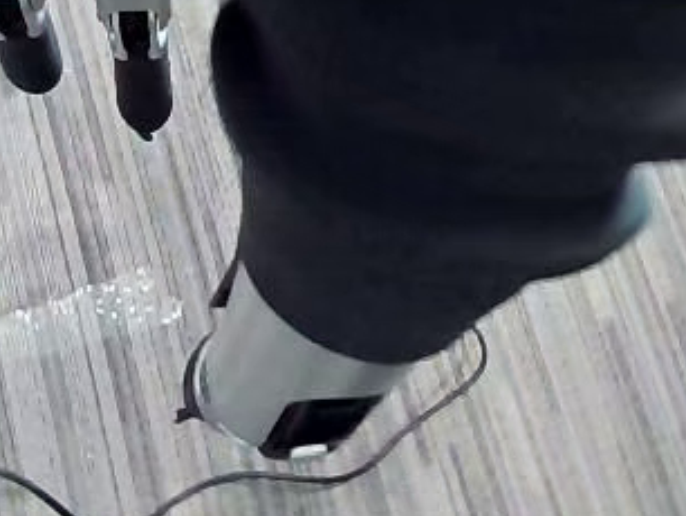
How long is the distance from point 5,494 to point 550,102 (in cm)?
67.8

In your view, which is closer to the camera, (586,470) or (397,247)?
(397,247)

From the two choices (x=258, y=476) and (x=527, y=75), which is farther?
(x=258, y=476)

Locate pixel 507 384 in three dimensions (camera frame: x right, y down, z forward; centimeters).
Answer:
(19.7, 15.5, 90.2)

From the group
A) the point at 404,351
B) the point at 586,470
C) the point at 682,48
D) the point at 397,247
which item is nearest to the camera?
the point at 682,48

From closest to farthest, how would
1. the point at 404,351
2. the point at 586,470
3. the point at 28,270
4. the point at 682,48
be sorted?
the point at 682,48 → the point at 404,351 → the point at 28,270 → the point at 586,470

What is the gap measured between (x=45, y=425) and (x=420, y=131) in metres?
0.66

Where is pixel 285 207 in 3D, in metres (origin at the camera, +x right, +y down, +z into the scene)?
(-0.006, -0.005, 0.074)

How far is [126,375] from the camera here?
0.67 metres

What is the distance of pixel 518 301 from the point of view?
3.071ft

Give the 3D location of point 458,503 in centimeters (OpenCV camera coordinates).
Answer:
(12.6, 27.9, 83.6)

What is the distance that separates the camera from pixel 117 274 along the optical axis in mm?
681

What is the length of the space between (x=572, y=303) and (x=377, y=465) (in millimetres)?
366

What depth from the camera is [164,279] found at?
70.6 centimetres

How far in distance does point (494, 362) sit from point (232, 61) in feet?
2.85

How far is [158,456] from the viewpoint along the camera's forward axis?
67.4cm

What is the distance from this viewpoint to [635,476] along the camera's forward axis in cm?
97.5

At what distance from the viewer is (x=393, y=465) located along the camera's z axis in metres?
0.80

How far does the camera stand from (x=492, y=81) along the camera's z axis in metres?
0.06

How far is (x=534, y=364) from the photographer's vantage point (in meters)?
0.93

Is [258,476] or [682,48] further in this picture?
[258,476]

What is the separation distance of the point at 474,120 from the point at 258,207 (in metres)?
0.03

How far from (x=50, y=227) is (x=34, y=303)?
0.08 meters
